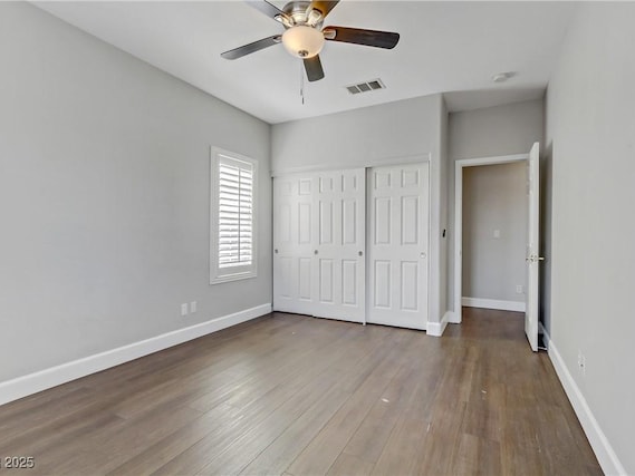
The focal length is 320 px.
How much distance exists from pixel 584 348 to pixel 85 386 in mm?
3650

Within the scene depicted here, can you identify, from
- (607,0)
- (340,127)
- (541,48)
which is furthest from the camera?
(340,127)

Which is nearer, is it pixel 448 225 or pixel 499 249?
pixel 448 225

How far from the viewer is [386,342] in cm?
359

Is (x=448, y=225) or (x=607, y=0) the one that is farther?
(x=448, y=225)

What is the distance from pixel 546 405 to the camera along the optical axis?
2216 mm

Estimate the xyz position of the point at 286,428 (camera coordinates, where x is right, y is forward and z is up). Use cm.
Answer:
(-19, 201, -119)

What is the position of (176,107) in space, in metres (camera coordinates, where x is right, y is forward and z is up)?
(-1.54, 3.59, 1.44)

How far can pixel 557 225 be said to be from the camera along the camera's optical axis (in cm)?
284

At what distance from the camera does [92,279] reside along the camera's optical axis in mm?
2847

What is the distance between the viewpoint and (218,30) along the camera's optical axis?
2.71m

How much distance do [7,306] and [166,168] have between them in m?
1.77

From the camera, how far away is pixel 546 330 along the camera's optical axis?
3.42m

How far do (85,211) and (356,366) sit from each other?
2737 mm

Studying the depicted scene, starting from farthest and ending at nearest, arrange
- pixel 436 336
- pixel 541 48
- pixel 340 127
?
pixel 340 127 → pixel 436 336 → pixel 541 48

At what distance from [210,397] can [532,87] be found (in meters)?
4.54

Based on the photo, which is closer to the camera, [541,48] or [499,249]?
[541,48]

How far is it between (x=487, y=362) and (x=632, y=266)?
6.32 feet

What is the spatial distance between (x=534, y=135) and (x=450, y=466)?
3946 millimetres

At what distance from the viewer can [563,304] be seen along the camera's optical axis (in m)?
2.62

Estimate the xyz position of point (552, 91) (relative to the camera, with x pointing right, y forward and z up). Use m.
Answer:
(2.40, 3.18, 1.49)

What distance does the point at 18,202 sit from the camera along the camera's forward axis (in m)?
2.42

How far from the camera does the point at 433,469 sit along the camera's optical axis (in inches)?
63.9
